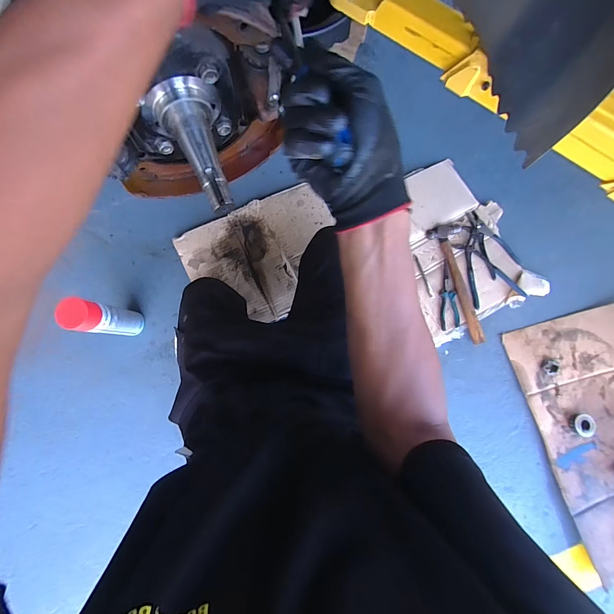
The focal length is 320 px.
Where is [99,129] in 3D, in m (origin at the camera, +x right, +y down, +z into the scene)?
(-0.117, -0.100, 0.179)

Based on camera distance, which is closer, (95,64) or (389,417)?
(95,64)

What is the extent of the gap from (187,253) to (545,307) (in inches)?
40.88

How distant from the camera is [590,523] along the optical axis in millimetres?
873

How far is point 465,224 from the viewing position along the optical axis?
92.9cm

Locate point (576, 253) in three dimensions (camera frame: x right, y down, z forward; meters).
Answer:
(0.833, -0.166, 0.982)

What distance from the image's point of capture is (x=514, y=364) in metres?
0.906

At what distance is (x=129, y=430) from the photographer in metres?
0.828

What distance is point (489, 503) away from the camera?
29.3cm

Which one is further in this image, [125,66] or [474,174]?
[474,174]

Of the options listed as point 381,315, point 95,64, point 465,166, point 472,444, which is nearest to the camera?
point 95,64

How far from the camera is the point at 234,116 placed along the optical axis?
45.0 centimetres

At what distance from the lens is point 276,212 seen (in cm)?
90.4

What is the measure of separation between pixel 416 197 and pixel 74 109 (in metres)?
0.896

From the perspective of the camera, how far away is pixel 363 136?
0.242m

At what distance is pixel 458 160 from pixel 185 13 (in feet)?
3.349

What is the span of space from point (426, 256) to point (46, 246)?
2.892ft

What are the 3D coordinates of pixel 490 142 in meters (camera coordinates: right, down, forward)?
(0.533, -0.477, 0.922)

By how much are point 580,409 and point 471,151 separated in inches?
31.93

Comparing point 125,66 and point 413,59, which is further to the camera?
point 413,59

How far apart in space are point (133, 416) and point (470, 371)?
0.919m

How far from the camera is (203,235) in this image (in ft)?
2.952

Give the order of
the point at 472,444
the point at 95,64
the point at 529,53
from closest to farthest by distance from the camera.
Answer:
the point at 95,64 → the point at 529,53 → the point at 472,444
